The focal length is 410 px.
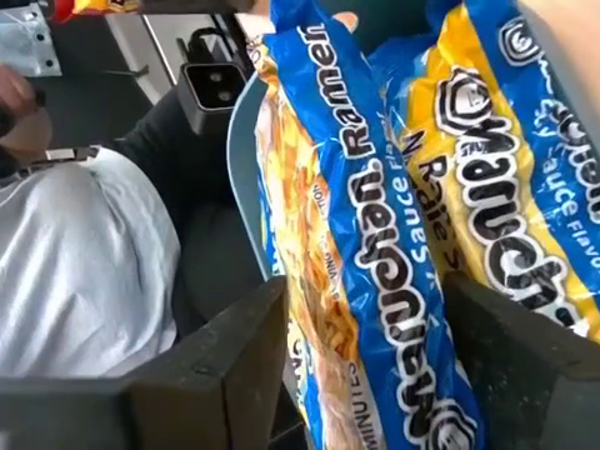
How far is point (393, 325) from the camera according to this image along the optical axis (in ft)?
0.290

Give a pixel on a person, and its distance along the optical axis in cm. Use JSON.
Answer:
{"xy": [53, 250], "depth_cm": 63.7}

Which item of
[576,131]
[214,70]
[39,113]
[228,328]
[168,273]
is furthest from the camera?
[168,273]

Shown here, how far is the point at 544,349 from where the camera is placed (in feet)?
0.194

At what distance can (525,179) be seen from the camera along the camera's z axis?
9.6 centimetres

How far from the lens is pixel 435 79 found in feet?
0.375

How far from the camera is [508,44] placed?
0.347 ft

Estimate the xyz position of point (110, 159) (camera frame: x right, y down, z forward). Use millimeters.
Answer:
(-321, -112, 714)

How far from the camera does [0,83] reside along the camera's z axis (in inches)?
19.98

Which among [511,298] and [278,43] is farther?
[278,43]

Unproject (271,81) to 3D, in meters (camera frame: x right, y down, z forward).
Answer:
(-0.007, -0.039, 0.111)

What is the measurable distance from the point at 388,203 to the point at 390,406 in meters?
0.046

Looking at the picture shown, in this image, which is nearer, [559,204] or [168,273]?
[559,204]

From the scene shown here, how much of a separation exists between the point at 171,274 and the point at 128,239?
9.2 cm

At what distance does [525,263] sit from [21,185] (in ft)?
2.433

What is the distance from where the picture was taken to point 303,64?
0.356 feet

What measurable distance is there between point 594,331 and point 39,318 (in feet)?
2.321

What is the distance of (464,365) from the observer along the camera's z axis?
3.52 inches
